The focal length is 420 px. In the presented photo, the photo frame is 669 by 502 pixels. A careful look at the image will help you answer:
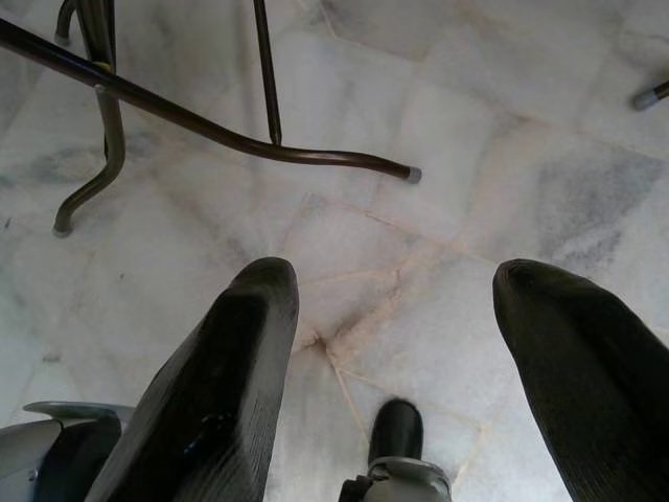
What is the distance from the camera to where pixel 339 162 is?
0.612 meters

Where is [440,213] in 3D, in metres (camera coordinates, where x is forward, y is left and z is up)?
(0.683, -0.168, 0.054)

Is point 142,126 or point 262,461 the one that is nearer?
point 262,461

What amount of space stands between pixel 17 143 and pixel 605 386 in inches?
42.76

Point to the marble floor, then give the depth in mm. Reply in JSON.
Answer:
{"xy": [470, 93], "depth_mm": 731}

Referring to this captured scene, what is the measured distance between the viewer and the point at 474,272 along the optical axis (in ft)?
2.141

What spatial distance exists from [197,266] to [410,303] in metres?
0.367

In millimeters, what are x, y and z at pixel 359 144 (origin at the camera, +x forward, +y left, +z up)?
(732, -38, 178)

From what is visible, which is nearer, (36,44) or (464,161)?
(36,44)

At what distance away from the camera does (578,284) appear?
77mm

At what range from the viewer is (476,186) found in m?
0.686

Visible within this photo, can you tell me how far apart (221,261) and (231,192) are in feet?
0.411

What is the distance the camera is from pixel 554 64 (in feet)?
2.399

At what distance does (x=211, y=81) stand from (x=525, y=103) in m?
0.584

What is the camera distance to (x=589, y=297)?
0.072 metres

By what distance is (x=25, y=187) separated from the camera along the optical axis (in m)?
0.831

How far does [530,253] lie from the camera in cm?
64.9

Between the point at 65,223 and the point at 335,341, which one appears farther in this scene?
the point at 65,223
